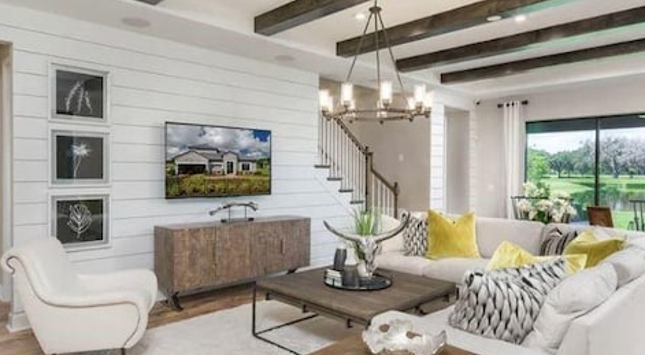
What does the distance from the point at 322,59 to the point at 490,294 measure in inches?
162

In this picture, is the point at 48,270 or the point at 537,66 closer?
the point at 48,270

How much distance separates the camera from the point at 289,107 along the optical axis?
6044mm

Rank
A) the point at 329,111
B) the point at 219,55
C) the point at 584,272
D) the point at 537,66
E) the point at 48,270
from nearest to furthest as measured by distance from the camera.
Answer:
the point at 584,272 < the point at 48,270 < the point at 329,111 < the point at 219,55 < the point at 537,66

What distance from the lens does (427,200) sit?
312 inches

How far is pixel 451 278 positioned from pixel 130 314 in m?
2.77

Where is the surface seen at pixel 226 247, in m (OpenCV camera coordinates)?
(-0.99, 0.72, 4.76)

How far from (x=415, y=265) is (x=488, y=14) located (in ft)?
7.93

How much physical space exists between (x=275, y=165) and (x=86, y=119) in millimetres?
2272

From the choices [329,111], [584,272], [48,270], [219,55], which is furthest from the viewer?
[219,55]

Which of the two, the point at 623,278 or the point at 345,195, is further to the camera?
the point at 345,195

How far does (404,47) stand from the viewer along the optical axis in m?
5.81

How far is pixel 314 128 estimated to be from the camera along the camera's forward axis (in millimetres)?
6355

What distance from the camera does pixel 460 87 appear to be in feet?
25.9

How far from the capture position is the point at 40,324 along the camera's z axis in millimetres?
2915

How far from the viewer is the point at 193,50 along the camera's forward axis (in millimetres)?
5064

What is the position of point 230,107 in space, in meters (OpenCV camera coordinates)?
(-1.07, -0.81, 5.41)

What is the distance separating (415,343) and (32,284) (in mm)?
2496

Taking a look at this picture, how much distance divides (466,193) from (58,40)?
7.23 metres

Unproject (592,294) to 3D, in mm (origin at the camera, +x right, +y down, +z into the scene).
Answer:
(1199, 519, 2084)

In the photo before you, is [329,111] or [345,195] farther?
[345,195]

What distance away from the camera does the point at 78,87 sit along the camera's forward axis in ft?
13.9

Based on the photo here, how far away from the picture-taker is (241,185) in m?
5.38
